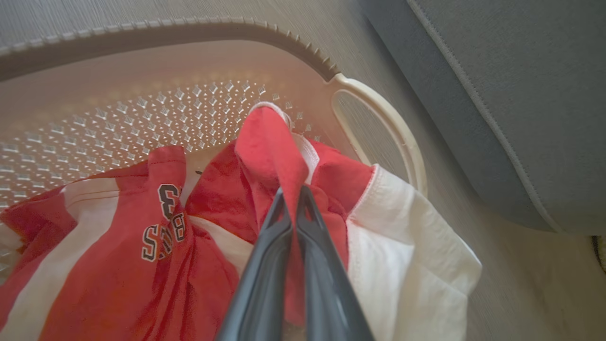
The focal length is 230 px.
which one closer to camera, point x=518, y=302 or point x=119, y=132? Format: JSON
=> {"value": "point x=119, y=132"}
How far do you reckon the grey seat at x=521, y=95 is from point x=235, y=249 in centimeters? Format: JSON
=> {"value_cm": 35.4}
From the camera's point of view, is point x=320, y=87 or the grey seat at x=521, y=95 farther away? Format: JSON
=> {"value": "grey seat at x=521, y=95"}
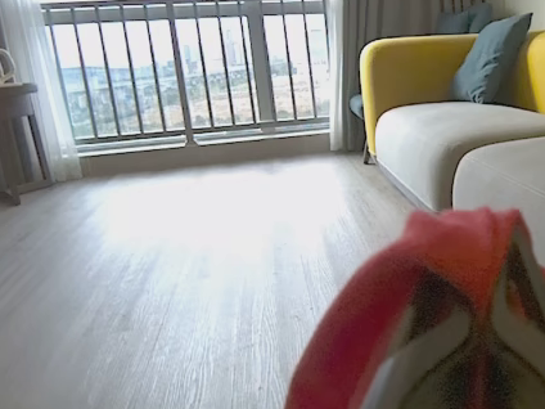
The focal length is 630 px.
which one closer to camera, point x=61, y=350 or point x=126, y=148? Format: JSON
=> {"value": "point x=61, y=350"}
How far do you reckon point x=41, y=142 is from point x=357, y=238 in centimeters? Format: JSON
=> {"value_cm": 208.9}
From the camera's point of view, is point x=41, y=142 or point x=486, y=124 farther away? Format: JSON
=> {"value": "point x=41, y=142"}
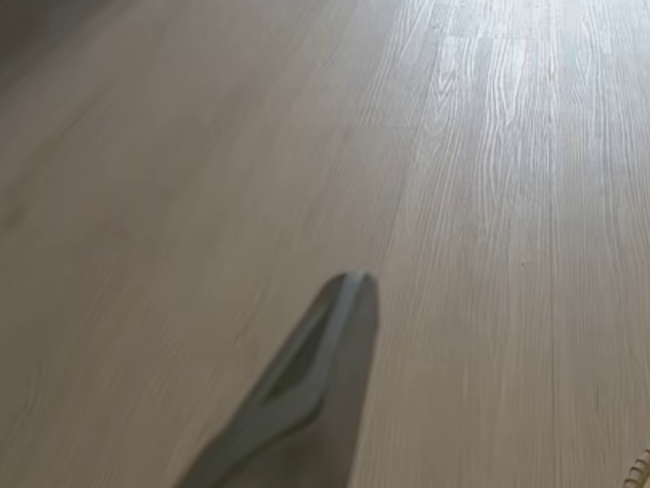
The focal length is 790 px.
which one closer to camera, point x=562, y=406 or point x=124, y=289? Format: JSON
=> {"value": "point x=562, y=406"}
How far do you reckon point x=124, y=289 is from point x=548, y=472 in centimeters? Format: JSON
=> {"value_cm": 49.6}
From the camera's point of view, is point x=402, y=398 or point x=403, y=219 farther away? Format: JSON
=> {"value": "point x=403, y=219"}
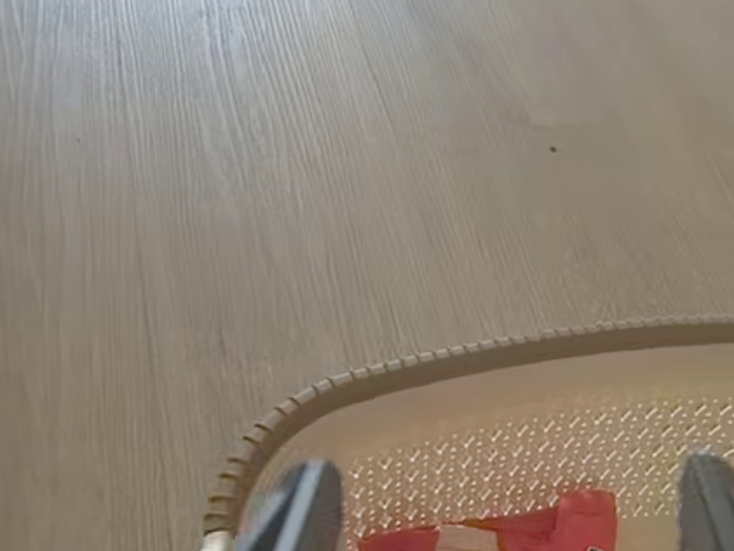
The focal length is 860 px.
which one closer to camera, the basket at x=560, y=340 or point x=473, y=330? Format: JSON
=> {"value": "basket at x=560, y=340"}
How far do you reckon the basket at x=560, y=340 is from point x=56, y=288 in centimeters? Format: JSON
=> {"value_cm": 35.3}
